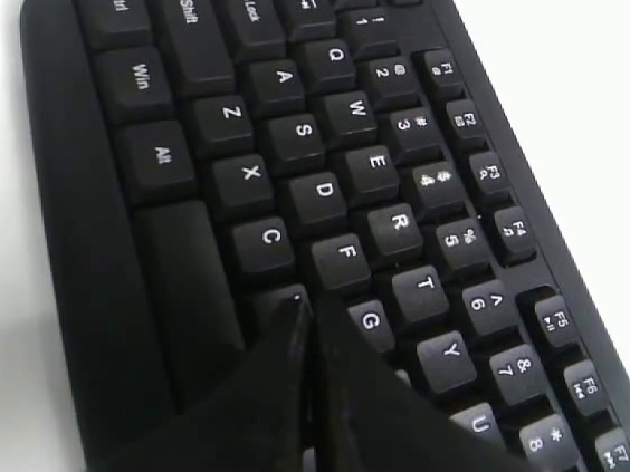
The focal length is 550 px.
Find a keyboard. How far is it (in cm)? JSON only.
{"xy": [258, 138], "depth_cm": 15.8}
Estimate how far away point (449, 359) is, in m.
0.148
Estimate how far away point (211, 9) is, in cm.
16.6
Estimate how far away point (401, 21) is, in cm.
18.9
